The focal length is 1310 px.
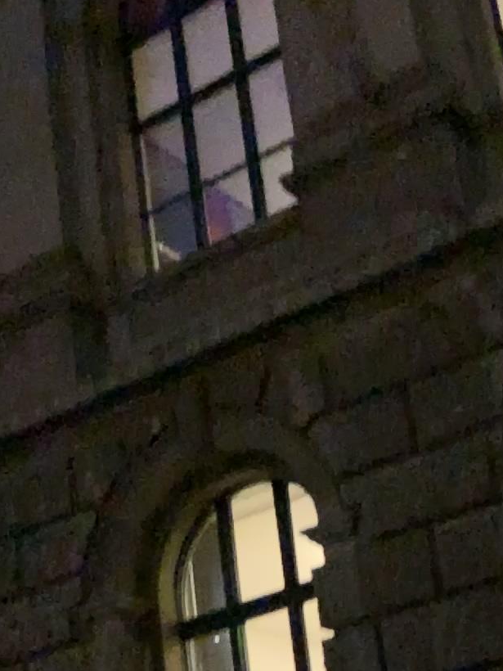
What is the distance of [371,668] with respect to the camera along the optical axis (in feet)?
3.63

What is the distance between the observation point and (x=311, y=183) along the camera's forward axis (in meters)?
0.88

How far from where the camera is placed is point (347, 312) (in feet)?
3.04

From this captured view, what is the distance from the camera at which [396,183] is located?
86 centimetres
